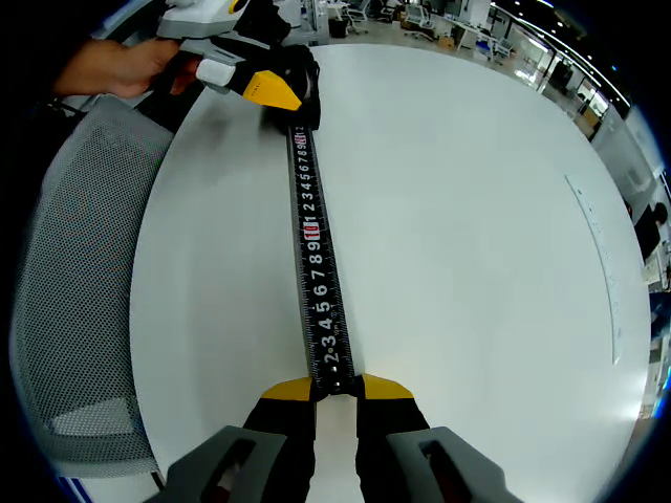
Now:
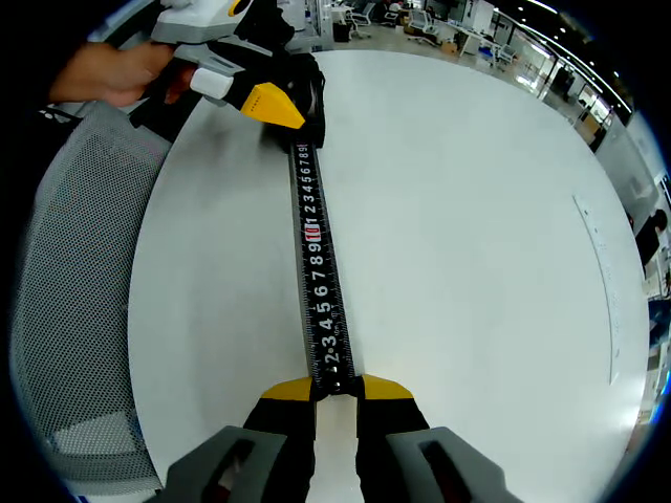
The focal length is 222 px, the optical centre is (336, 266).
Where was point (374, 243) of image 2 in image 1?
[368, 218]
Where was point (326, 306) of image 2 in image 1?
moved
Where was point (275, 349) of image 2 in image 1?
[271, 320]
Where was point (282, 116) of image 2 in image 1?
[280, 100]
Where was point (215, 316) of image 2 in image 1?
[214, 291]
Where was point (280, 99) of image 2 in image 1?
[278, 84]
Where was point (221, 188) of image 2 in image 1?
[222, 172]
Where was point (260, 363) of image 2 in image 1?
[256, 334]
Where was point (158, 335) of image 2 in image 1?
[158, 314]
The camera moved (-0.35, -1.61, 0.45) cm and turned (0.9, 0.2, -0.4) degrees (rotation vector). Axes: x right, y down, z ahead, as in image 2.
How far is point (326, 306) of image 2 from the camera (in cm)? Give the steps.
In image 1: it moved, so can't triangulate
Estimated depth: about 11.8 cm
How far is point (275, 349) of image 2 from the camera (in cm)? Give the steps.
In image 1: (271, 320)
Lens distortion: too large to triangulate
Estimated depth: about 13.0 cm
